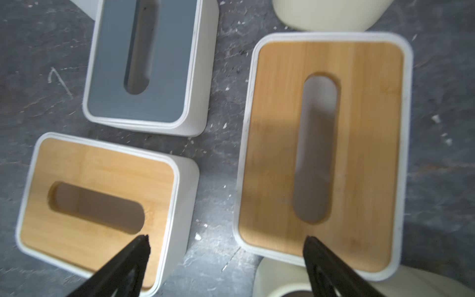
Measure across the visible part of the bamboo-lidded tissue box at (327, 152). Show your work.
Physical size: about 13.1 cm
Endpoints: (240, 146), (407, 159)
Size in pixels = sqrt((407 - 240)^2 + (159 - 146)^2) = 168 px
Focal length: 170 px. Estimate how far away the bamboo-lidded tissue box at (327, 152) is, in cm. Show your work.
Distance from the camera = focal length * physical size / size in pixels = 170 * 13.1 / 168 = 13.3 cm
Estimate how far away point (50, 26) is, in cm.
27.4
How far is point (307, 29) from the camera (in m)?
0.187
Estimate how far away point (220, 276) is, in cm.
20.1
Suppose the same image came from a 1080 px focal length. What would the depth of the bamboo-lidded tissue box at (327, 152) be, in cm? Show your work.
Distance from the camera = focal length * physical size / size in pixels = 1080 * 13.1 / 168 = 84.2 cm
